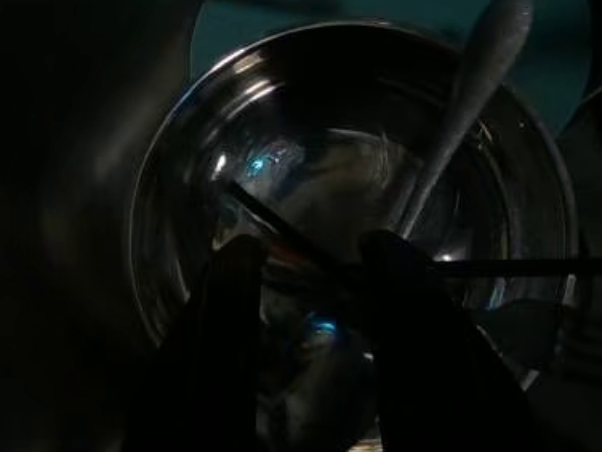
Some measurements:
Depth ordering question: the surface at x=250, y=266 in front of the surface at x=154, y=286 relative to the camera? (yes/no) Yes.
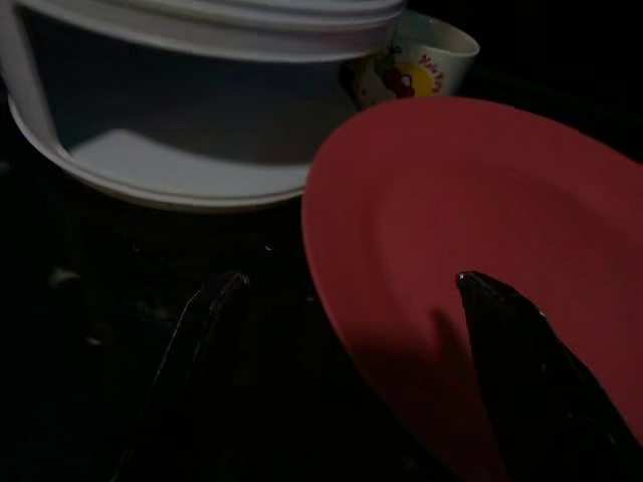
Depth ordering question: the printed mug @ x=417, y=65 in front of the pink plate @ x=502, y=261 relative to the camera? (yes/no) No.
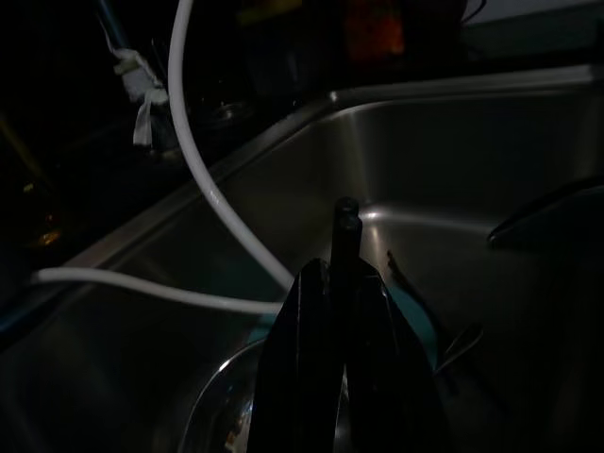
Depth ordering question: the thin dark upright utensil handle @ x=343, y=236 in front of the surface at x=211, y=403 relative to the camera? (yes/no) Yes.
